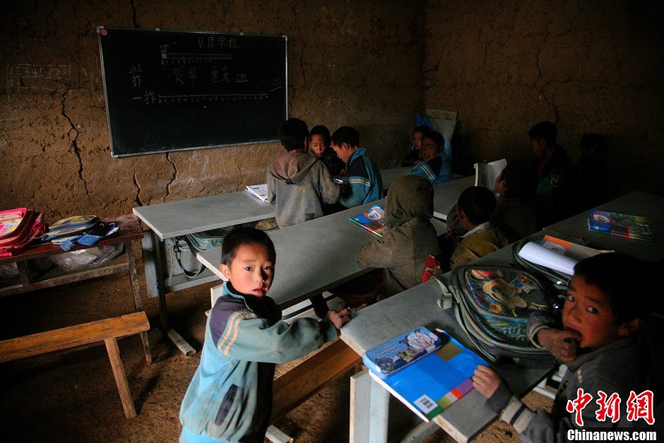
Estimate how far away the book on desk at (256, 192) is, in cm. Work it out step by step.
Edges: (244, 190), (267, 190)
Physical span ≈ 17.8 cm
Span in the image = 267 - 244 = 23 px
Focal length ≈ 420 px
Depth = focal length · physical span / span in the image = 420 · 17.8 / 23 = 325.0 cm
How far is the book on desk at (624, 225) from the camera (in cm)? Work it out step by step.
Edges: (587, 220), (653, 230)
Physical span ≈ 36.6 cm
Span in the image = √((653 - 587)² + (230 - 220)²) = 67 px
Depth = focal length · physical span / span in the image = 420 · 36.6 / 67 = 229.4 cm
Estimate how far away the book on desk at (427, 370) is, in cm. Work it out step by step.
Edges: (390, 339), (461, 398)
Physical span ≈ 25.6 cm
Span in the image = √((461 - 390)² + (398 - 339)²) = 92 px
Depth = focal length · physical span / span in the image = 420 · 25.6 / 92 = 116.9 cm
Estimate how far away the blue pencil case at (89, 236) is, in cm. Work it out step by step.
Edges: (63, 250), (117, 224)
Physical span ≈ 33.6 cm
Span in the image = √((117 - 63)² + (250 - 224)²) = 60 px
Depth = focal length · physical span / span in the image = 420 · 33.6 / 60 = 235.2 cm
